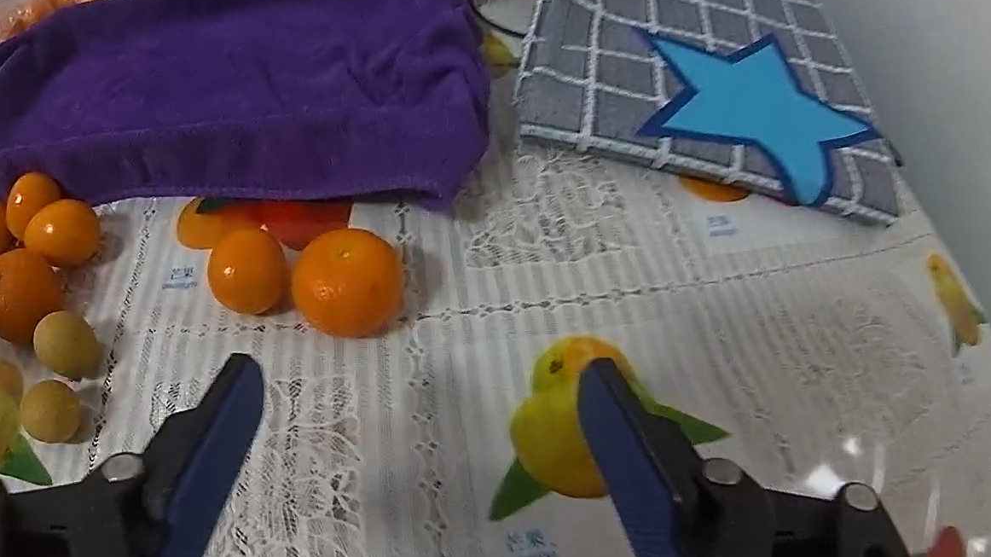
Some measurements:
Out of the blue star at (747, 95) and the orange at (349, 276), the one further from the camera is the blue star.
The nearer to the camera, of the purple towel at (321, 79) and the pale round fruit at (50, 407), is the pale round fruit.
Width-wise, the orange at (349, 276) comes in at 3.9 cm.
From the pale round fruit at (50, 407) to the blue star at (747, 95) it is 37.1 cm.
